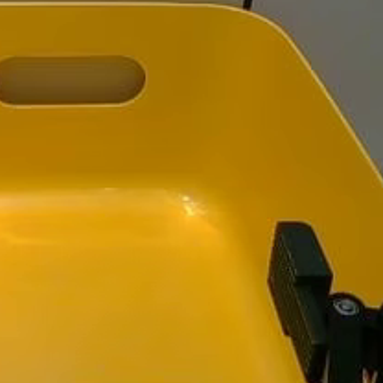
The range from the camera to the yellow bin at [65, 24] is 346 mm.
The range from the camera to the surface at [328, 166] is 312 mm.
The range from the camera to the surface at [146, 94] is 380 mm.
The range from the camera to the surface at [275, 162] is 358 mm.
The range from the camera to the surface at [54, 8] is 339 mm.
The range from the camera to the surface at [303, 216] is 331 mm.
